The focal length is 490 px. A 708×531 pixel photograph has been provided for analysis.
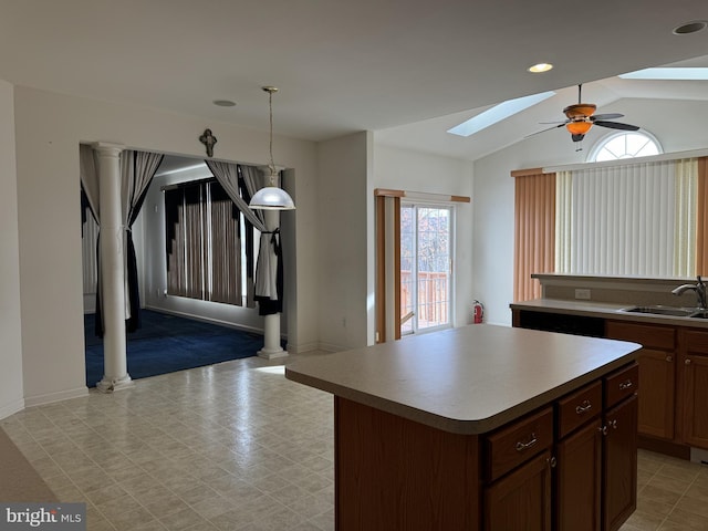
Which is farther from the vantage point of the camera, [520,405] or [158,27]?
[158,27]

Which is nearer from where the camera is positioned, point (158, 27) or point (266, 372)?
point (158, 27)

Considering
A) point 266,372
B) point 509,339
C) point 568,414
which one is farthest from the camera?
point 266,372

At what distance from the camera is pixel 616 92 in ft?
21.1

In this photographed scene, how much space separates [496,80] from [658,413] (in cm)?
266

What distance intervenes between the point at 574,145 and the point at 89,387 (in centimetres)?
684

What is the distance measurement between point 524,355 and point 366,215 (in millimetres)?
3731

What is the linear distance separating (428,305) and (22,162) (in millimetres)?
5473

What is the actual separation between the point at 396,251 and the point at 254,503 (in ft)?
13.9

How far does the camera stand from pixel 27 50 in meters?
3.29

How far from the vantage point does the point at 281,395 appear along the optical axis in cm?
449

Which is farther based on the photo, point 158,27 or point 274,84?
point 274,84

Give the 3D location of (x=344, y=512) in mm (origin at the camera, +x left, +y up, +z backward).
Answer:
(36, -944, -1882)

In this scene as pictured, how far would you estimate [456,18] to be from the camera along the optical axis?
282cm

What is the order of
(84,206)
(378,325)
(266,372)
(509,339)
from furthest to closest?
(84,206)
(378,325)
(266,372)
(509,339)

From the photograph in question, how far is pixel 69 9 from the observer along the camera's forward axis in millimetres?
2707

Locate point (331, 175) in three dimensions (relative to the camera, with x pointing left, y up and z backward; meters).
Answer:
(0.28, 1.12, -6.14)

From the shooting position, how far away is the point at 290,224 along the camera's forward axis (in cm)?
617

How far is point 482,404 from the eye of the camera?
1.53 metres

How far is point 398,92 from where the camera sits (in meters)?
4.26

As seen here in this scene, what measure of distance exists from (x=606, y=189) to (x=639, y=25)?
14.2 feet

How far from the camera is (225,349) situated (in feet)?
21.2

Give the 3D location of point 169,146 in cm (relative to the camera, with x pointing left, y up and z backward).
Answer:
(184, 119, -493)
